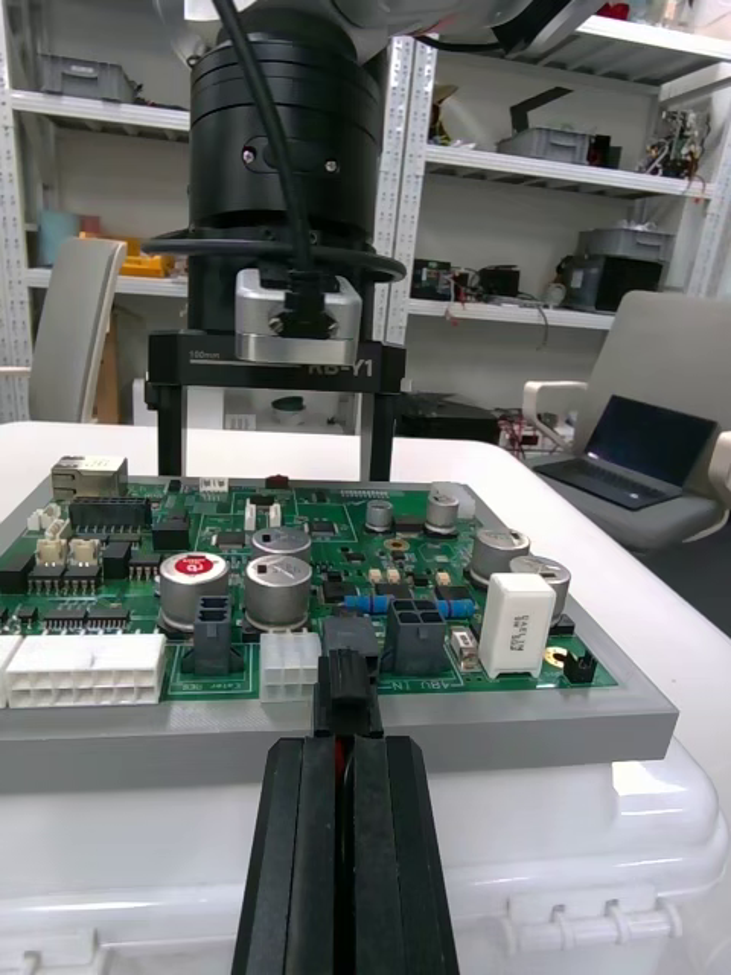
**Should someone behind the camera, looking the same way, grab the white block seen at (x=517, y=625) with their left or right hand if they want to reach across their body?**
left

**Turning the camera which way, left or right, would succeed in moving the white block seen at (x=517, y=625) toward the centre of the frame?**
right

